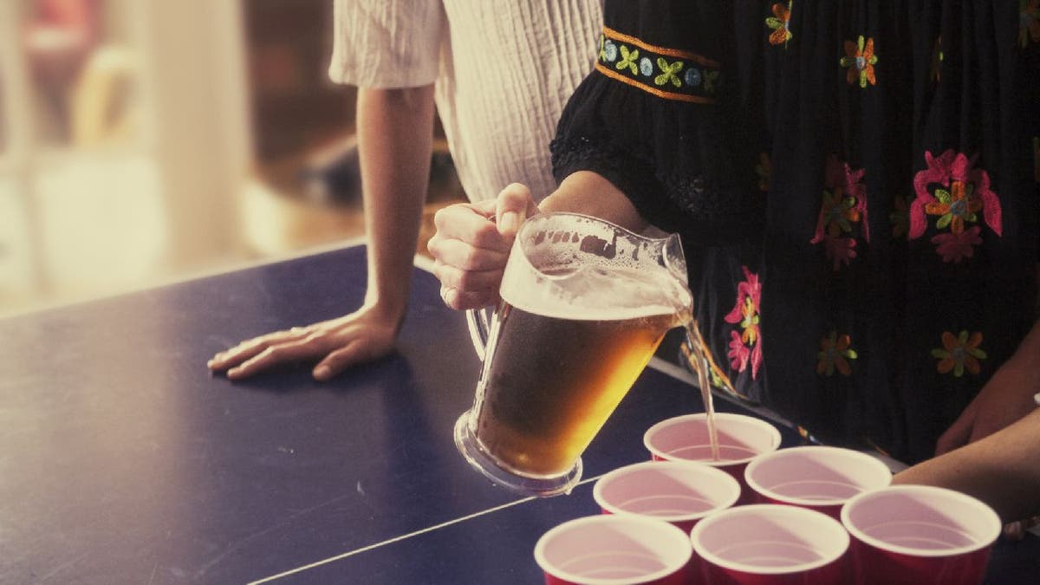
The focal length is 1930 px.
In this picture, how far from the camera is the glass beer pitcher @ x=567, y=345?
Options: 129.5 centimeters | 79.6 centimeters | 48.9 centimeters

129.5 centimeters

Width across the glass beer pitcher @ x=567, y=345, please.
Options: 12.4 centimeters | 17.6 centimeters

12.4 centimeters

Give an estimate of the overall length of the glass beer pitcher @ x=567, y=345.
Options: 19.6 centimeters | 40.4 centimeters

19.6 centimeters

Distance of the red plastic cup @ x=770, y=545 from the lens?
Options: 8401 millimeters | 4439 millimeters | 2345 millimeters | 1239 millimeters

1239 millimeters

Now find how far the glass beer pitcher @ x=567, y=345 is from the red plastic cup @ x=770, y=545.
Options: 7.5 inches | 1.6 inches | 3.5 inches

7.5 inches

